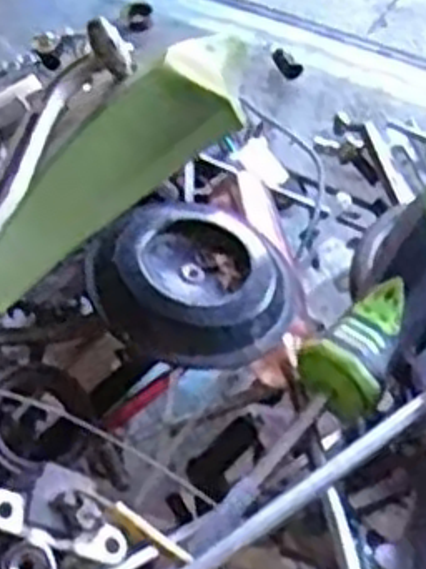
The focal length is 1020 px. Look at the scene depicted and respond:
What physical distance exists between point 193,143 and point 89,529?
13.5cm

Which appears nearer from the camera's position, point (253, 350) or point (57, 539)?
point (57, 539)

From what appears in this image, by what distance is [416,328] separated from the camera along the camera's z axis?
0.33 meters

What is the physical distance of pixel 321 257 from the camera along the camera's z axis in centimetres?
40.0

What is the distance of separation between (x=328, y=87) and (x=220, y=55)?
0.327 feet

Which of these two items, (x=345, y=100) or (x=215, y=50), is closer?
(x=215, y=50)

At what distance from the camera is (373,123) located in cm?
44.4

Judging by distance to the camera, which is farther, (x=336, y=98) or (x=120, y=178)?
(x=336, y=98)

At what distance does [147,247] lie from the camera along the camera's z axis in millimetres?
337

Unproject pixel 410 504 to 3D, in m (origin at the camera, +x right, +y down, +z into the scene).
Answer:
(0.057, 0.063, 0.312)

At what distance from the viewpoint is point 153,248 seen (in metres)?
0.34

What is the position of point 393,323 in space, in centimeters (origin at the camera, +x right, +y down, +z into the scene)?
(5.6, 1.1, 32.7)

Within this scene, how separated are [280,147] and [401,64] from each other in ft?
0.28

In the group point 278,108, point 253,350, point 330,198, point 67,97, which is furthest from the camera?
point 278,108

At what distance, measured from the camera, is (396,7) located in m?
2.34

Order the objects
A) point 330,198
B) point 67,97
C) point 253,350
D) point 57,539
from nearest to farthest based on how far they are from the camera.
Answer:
point 57,539 → point 253,350 → point 67,97 → point 330,198

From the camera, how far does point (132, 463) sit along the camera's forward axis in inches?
13.50

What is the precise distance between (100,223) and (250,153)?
9.8 centimetres

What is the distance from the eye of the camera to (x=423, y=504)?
1.018ft

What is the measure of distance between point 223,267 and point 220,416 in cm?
5.2

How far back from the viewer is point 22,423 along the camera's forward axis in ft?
1.07

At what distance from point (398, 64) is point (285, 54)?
0.186ft

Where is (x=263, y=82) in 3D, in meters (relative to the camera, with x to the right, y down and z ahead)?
(0.024, -0.095, 0.475)
